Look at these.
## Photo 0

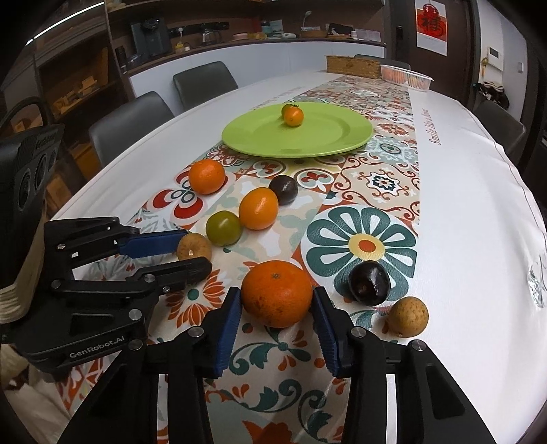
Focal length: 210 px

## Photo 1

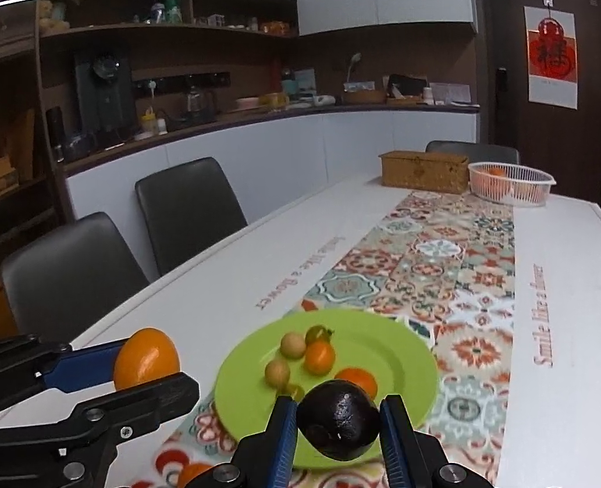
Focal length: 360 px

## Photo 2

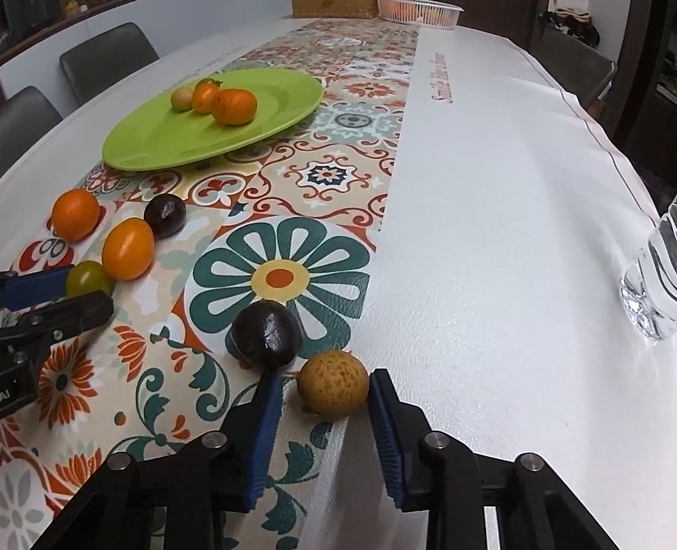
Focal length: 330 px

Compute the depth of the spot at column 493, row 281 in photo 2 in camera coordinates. 0.159 m.
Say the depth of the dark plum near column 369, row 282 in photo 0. 0.111 m.
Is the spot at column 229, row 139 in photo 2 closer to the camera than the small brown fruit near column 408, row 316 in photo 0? No.
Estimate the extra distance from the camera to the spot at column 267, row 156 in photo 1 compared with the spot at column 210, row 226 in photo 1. 0.426 m.
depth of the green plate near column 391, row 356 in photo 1 0.346 m.
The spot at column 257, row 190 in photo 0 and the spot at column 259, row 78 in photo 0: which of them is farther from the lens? The spot at column 259, row 78 in photo 0.
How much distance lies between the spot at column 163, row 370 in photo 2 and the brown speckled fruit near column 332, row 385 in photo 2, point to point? 0.081 m.
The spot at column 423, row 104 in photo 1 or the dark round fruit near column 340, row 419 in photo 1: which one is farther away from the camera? The spot at column 423, row 104 in photo 1.
